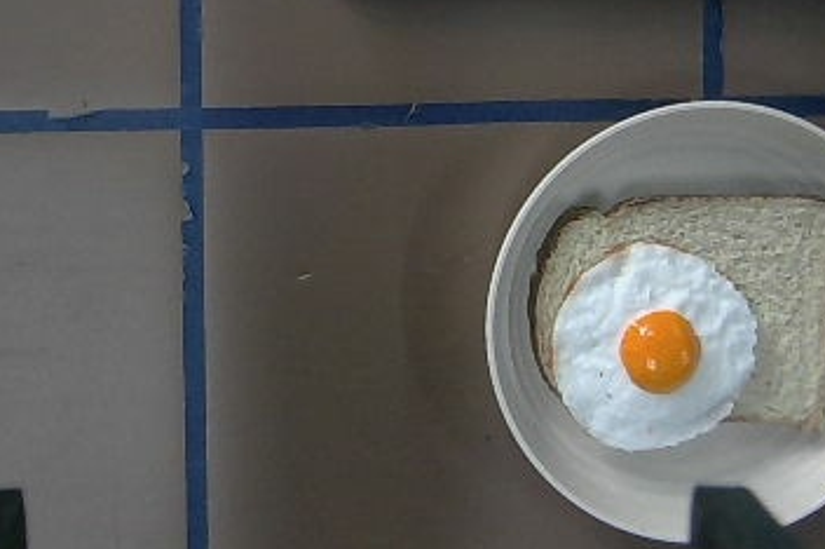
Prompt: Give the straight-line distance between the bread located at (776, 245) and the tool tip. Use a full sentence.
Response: The bread located at (776, 245) is located 15.6 inches from the end effector's fingertips.

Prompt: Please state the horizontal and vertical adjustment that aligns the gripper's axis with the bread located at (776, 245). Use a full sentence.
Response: The in-plane displacement from the gripper axis to the bread located at (776, 245) amounts to 8.5 inches right and 1.3 inches down.

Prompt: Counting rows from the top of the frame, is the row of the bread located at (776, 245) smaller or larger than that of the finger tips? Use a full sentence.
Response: The row number is smaller for the bread located at (776, 245).

